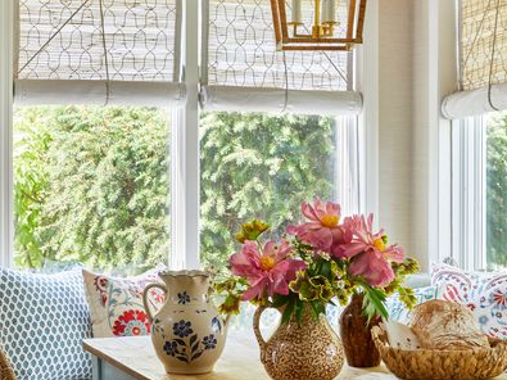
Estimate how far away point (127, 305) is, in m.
4.598
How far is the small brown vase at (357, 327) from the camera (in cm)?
284.2
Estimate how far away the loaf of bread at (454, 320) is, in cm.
261.7
